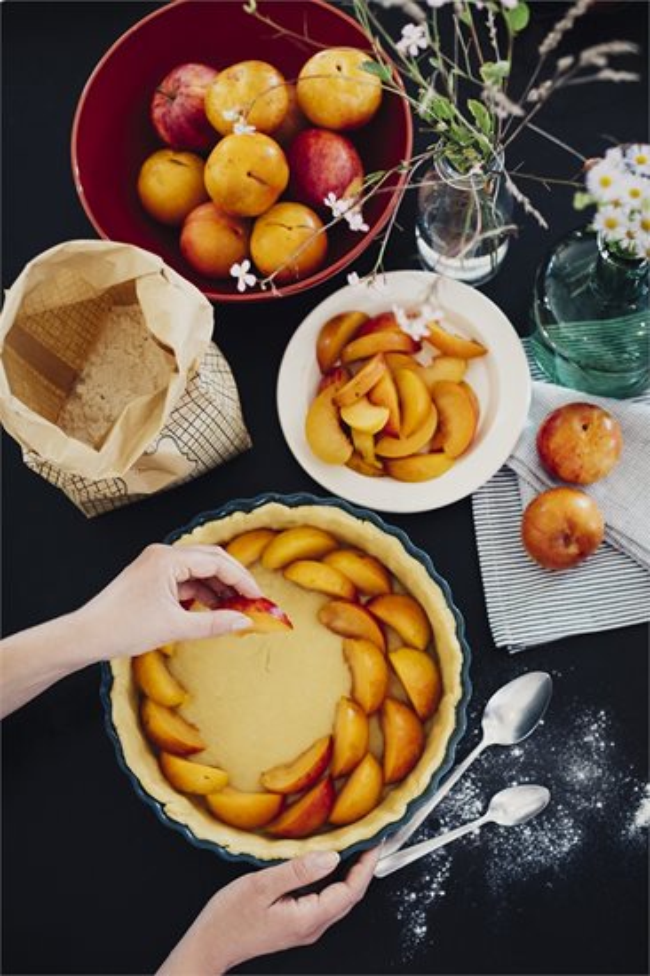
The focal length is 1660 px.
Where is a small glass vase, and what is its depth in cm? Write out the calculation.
Position in the image: (462, 222)
Opposite edges: (462, 174), (464, 281)
Span in pixels = sqrt((464 - 462)^2 + (281 - 174)^2) = 107 px
Real span: about 8.0 cm
Depth = focal length * real span / span in pixels = 1660 * 8.0 / 107 = 124.1 cm
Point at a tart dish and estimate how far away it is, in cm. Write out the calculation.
Position in the image: (299, 687)
Opposite edges: (189, 836), (409, 545)
Span in pixels = sqrt((409 - 189)^2 + (836 - 545)^2) = 365 px
Real span: about 27.2 cm
Depth = focal length * real span / span in pixels = 1660 * 27.2 / 365 = 123.7 cm
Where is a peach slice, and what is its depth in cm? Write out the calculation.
Position in the image: (400, 739)
Opposite edges: (398, 781), (400, 701)
Span in pixels = sqrt((400 - 398)^2 + (781 - 701)^2) = 80 px
Real span: about 5.8 cm
Depth = focal length * real span / span in pixels = 1660 * 5.8 / 80 = 120.3 cm
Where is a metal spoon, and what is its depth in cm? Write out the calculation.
Position in the image: (496, 732)
Opposite edges: (375, 873), (547, 675)
Span in pixels = sqrt((547 - 375)^2 + (873 - 675)^2) = 262 px
Real span: about 20.0 cm
Depth = focal length * real span / span in pixels = 1660 * 20.0 / 262 = 126.7 cm
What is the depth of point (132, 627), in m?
1.148
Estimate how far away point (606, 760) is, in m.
1.273
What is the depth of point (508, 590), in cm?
128.0
